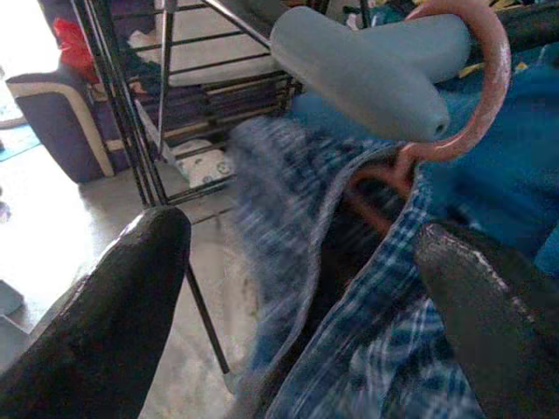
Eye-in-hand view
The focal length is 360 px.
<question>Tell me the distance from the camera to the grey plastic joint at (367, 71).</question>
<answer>101 millimeters</answer>
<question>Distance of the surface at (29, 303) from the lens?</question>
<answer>1008 millimeters</answer>
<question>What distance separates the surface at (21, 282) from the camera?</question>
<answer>1068 millimeters</answer>
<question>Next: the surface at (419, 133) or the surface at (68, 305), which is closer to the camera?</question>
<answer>the surface at (68, 305)</answer>
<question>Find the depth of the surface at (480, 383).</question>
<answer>71 millimeters</answer>
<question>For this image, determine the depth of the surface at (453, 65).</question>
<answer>123 millimeters</answer>
